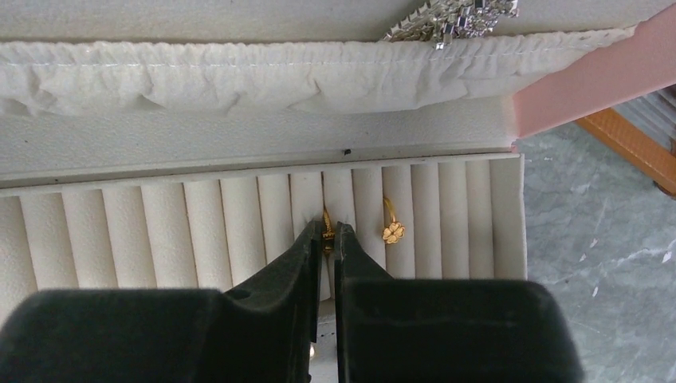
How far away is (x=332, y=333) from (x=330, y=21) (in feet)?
0.387

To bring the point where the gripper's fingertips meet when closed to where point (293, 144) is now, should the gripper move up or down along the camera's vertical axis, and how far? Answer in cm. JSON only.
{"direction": "up", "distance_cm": 3.6}

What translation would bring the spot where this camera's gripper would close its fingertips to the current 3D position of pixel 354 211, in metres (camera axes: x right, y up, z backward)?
(0.010, 0.009, 0.000)

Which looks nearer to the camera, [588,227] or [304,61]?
[304,61]

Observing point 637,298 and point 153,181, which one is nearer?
point 153,181

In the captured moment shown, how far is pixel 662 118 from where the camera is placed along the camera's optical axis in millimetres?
260

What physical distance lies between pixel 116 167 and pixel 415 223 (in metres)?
0.119

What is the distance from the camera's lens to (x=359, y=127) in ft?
0.427

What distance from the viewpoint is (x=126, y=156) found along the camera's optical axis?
11.7 centimetres

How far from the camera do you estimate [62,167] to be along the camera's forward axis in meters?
0.113

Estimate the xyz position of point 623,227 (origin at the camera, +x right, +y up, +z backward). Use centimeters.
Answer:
(22.2, -2.9, -27.1)

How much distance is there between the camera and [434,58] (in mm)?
91

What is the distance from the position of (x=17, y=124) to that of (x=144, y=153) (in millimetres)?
36

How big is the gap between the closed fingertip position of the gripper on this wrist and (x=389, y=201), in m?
0.029

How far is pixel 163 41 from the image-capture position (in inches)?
2.95

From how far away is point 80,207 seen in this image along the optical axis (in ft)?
0.410

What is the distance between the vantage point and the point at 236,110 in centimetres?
10.2

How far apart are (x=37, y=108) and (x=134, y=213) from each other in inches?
2.11

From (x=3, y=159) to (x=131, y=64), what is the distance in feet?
0.235

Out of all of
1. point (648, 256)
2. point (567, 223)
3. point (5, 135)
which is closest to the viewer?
point (5, 135)

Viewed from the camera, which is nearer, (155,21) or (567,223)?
(155,21)

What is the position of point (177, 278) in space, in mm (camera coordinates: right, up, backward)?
(-65, -35, -134)

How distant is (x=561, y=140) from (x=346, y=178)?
192 millimetres

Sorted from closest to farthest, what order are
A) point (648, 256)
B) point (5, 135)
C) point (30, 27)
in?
point (30, 27), point (5, 135), point (648, 256)

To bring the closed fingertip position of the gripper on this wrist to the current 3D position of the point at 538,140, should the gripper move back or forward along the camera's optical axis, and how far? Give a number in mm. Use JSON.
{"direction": "forward", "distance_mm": 97}

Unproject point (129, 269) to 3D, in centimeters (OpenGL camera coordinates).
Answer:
(-8.2, -3.0, -13.1)

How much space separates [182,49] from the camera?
76 mm
